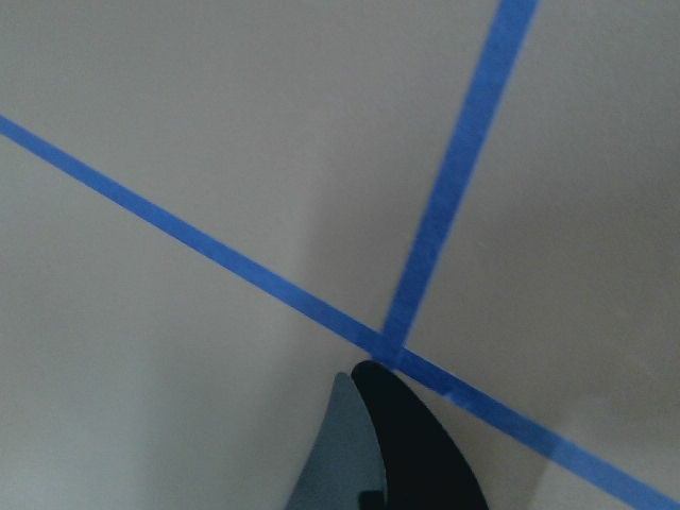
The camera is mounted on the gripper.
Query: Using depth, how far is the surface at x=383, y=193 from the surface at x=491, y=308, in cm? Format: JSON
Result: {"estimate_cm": 5.3}
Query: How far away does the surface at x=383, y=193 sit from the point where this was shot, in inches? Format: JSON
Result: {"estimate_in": 6.6}
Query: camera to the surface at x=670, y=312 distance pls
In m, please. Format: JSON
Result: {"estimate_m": 0.138}
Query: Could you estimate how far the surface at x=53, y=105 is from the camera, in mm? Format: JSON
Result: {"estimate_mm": 233}
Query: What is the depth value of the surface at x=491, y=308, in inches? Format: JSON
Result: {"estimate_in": 6.3}
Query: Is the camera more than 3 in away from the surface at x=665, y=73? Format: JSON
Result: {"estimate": true}
